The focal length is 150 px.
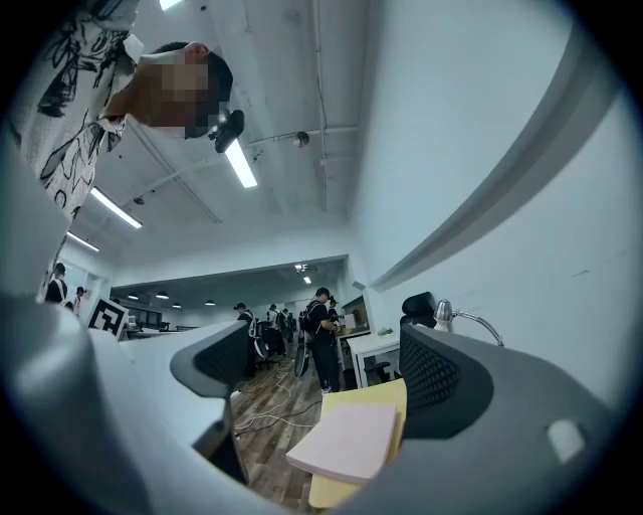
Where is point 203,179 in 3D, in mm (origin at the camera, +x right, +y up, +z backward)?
(-1977, 1242, -2050)

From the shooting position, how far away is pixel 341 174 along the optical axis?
87.51 inches

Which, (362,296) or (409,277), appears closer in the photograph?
(409,277)

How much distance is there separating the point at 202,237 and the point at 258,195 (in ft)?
5.806

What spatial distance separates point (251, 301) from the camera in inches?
194.56

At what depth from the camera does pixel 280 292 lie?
5036mm

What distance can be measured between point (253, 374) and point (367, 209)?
3890 mm

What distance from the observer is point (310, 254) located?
2.719 meters

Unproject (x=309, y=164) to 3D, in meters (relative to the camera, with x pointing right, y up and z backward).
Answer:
(-0.164, 1.356, -2.136)

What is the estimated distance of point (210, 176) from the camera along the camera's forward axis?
2039 mm

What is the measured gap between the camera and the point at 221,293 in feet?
16.664

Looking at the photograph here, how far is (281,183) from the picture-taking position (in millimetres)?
2330

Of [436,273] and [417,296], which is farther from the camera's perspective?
[417,296]

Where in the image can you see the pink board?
[350,445]

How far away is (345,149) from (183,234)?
13.516 feet

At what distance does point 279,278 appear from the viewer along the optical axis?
5210 millimetres

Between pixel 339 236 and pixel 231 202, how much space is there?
221.3 cm

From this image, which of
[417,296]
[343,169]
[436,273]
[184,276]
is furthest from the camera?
[184,276]
